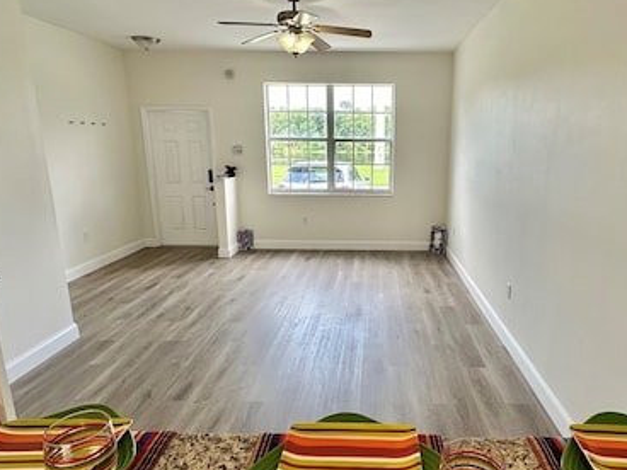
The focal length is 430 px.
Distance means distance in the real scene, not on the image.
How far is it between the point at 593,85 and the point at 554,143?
457 mm

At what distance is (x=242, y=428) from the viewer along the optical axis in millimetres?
2329

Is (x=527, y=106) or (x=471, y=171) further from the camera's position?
(x=471, y=171)

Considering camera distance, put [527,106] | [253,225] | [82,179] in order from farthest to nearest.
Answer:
[253,225], [82,179], [527,106]

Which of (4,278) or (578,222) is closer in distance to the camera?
(578,222)

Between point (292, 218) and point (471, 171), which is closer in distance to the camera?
point (471, 171)

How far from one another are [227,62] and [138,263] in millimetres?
2826

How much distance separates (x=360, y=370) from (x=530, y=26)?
2523 millimetres

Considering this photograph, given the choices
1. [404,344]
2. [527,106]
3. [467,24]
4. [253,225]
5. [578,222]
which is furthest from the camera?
[253,225]

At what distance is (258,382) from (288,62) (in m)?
4.36

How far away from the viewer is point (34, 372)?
3.11 meters

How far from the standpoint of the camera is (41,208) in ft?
10.8

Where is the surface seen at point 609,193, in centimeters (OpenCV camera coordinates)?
(129, -18, 170)

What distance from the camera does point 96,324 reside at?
12.7ft

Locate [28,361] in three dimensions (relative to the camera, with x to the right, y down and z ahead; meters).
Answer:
(-1.86, 0.86, 3.11)

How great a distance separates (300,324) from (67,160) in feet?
10.9

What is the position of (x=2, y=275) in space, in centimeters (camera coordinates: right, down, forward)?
(-191, 26, 296)

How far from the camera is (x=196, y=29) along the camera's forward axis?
4.64m

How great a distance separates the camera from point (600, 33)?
177 cm

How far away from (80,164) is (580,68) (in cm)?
515

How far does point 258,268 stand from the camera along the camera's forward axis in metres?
5.39

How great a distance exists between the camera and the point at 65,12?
4.31 m

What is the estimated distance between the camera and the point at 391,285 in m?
4.59
